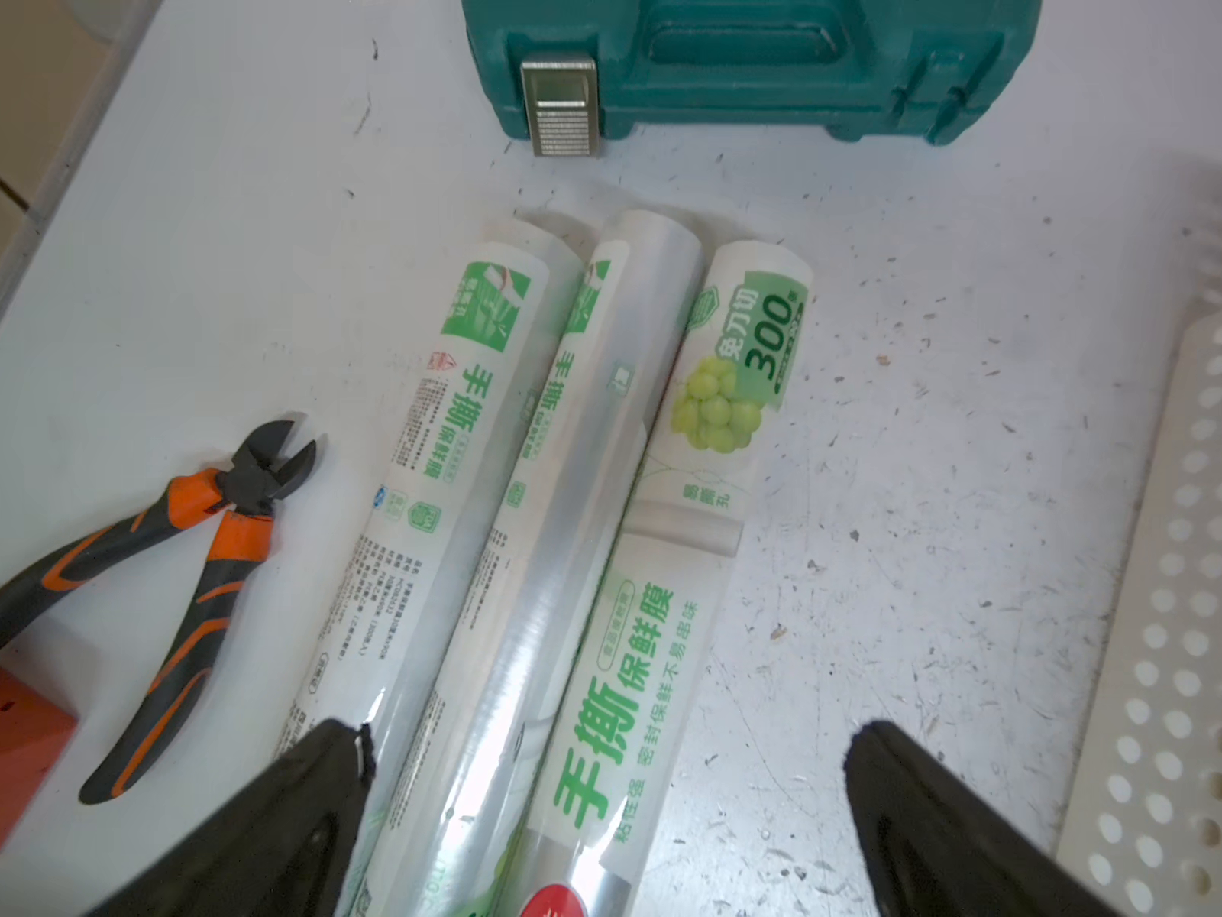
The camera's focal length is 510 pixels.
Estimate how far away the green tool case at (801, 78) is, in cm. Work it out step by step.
Physical size ≈ 22.9 cm
Edges: (480, 78), (1011, 78)
Size in pixels = 1011 - 480 = 531 px
Distance from the camera = focal length * physical size / size in pixels = 510 * 22.9 / 531 = 22.0 cm
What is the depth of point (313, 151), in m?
0.26
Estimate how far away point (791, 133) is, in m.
0.26
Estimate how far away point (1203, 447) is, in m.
0.22
